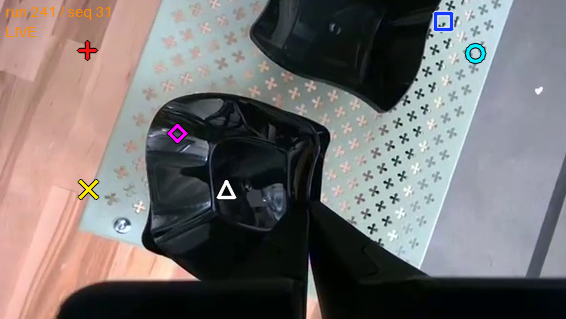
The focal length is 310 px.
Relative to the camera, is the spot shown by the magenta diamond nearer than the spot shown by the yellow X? yes
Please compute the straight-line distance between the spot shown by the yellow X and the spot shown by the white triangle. 0.228 meters
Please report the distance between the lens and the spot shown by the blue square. 0.208 meters
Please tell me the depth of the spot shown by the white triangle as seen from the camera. 0.136 meters
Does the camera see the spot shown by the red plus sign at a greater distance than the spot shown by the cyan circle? yes
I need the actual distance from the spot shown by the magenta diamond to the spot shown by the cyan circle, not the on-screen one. 0.206 meters
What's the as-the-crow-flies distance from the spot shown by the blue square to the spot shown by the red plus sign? 0.306 meters
